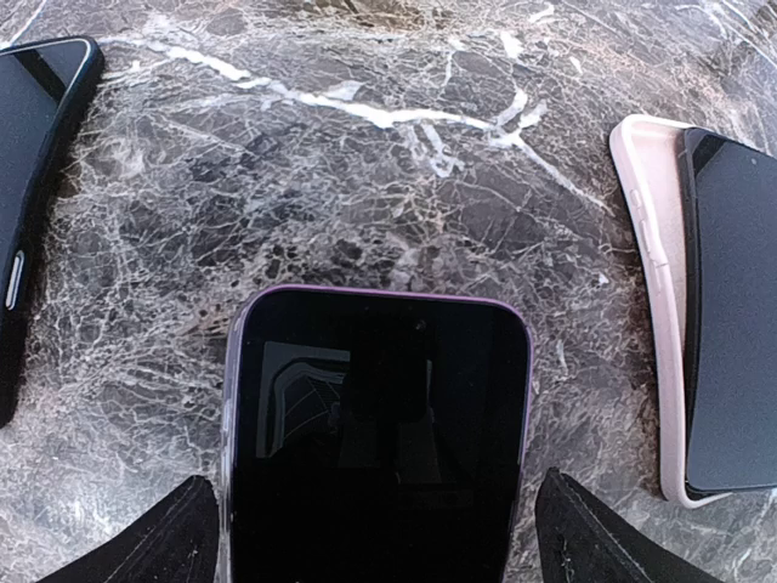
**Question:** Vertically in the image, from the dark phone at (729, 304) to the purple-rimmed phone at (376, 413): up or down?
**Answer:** down

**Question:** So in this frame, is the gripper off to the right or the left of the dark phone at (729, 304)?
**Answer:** left

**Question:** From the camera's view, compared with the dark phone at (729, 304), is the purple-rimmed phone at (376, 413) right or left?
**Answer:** left

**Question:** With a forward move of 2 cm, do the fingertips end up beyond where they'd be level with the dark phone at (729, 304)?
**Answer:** no

